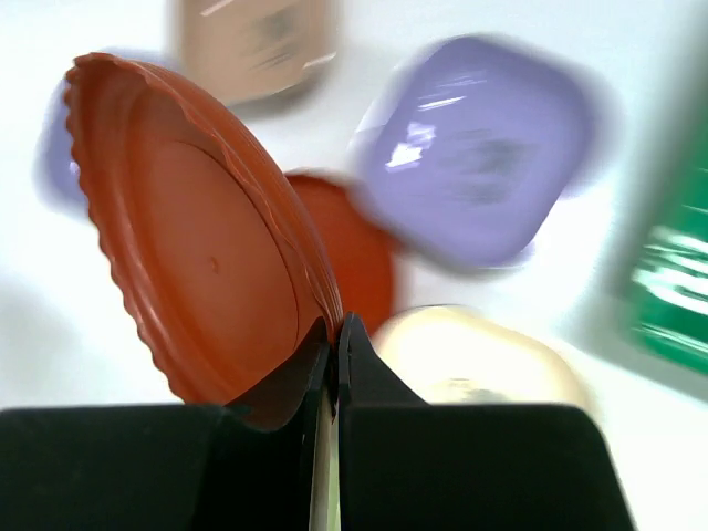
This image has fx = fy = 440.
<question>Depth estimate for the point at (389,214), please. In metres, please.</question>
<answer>Maybe 0.329 metres.</answer>
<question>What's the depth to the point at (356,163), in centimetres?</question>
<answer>Somewhere near 34.2 centimetres.</answer>
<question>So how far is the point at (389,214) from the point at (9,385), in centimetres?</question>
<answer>Roughly 41.3 centimetres in a straight line.</answer>
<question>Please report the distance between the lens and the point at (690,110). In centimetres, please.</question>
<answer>Approximately 27.8 centimetres.</answer>
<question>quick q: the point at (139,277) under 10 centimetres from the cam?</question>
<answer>no</answer>
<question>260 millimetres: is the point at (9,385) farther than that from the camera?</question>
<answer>yes</answer>
